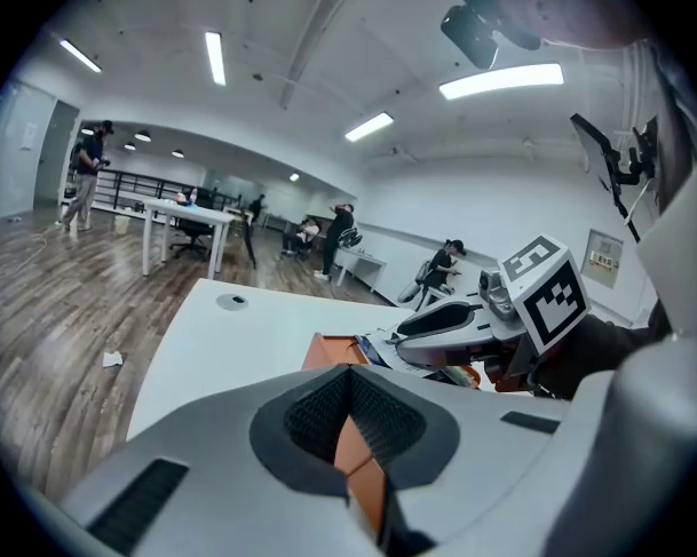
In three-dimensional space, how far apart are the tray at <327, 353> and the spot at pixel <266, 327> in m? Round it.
0.2 m.
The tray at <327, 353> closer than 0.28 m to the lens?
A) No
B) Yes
B)
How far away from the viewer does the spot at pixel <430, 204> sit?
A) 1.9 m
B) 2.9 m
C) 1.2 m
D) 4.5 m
B)
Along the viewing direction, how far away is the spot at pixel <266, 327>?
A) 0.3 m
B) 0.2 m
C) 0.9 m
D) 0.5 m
A)
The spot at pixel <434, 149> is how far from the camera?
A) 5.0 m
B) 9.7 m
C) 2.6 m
C)
